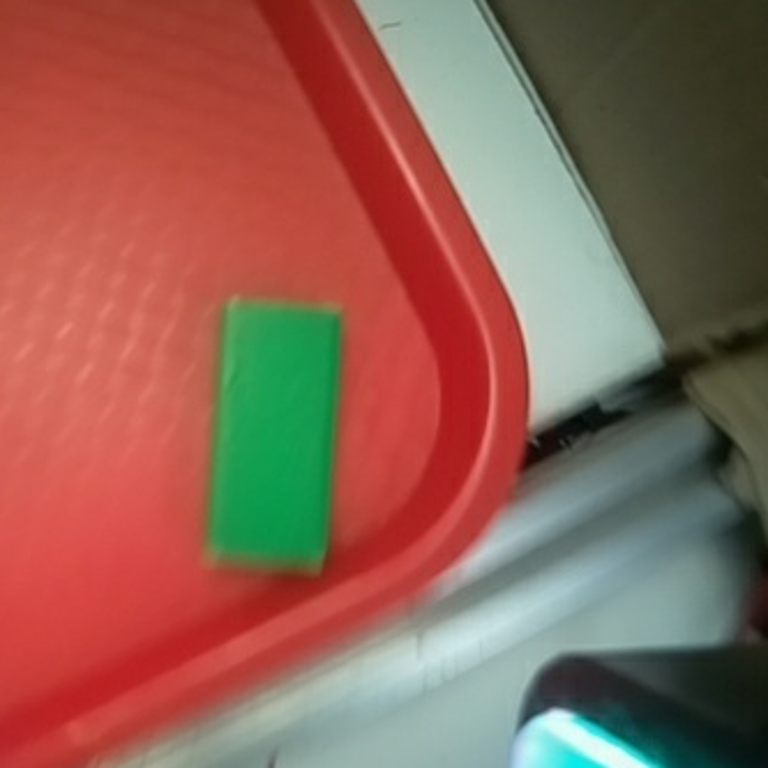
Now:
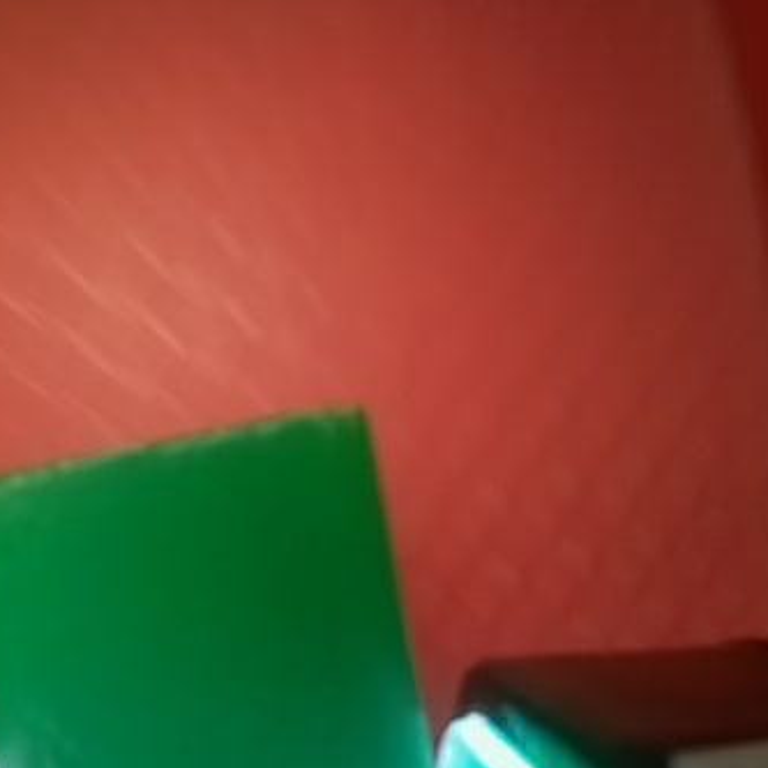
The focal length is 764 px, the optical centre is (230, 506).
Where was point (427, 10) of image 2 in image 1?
[108, 19]
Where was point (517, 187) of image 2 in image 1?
[190, 113]
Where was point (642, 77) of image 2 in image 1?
[253, 23]
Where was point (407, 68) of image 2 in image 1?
[103, 58]
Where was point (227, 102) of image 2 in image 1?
out of view
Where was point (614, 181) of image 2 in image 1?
[250, 92]
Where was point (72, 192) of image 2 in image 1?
out of view
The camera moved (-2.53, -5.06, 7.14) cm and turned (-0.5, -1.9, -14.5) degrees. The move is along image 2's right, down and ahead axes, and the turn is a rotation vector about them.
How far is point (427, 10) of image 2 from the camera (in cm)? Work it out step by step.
Match in image 1: (108, 19)
Lens distortion: too large to triangulate
Estimated depth: about 12.2 cm
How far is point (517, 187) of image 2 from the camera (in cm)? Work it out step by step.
Match in image 1: (190, 113)
Lens distortion: too large to triangulate
Estimated depth: about 12.4 cm
